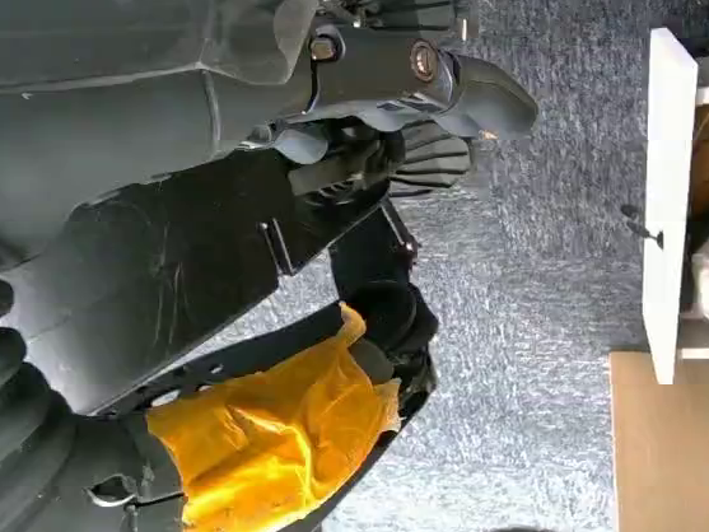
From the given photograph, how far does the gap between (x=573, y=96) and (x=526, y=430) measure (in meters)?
0.68

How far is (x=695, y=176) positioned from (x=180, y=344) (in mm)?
653

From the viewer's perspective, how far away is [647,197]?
2.296 feet

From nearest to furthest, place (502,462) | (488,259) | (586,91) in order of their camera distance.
(586,91) → (488,259) → (502,462)

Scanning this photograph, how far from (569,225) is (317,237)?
56.5cm

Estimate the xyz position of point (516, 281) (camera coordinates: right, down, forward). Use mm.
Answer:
(260, 26, 860)

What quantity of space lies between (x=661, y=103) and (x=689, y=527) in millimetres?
518

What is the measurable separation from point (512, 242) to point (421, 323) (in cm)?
44.7

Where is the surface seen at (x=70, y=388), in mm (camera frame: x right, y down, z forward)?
(-117, 51, 235)

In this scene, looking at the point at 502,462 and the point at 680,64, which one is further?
the point at 502,462

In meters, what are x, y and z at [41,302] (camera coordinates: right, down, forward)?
(-0.121, 0.014, 0.221)

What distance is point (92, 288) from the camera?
0.23 m

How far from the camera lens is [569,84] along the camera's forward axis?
65.8 centimetres

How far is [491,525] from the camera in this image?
1300mm

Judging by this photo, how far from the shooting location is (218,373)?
0.39m

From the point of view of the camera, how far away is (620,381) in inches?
32.66

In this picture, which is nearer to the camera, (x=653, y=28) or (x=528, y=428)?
(x=653, y=28)

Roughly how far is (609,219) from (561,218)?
0.212 ft

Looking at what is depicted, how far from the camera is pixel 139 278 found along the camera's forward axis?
0.797ft

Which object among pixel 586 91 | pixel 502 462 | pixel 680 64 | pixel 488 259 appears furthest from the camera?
pixel 502 462

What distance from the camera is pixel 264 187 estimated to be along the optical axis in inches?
10.92

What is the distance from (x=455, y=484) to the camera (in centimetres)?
123.9

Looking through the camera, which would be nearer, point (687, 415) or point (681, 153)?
point (681, 153)
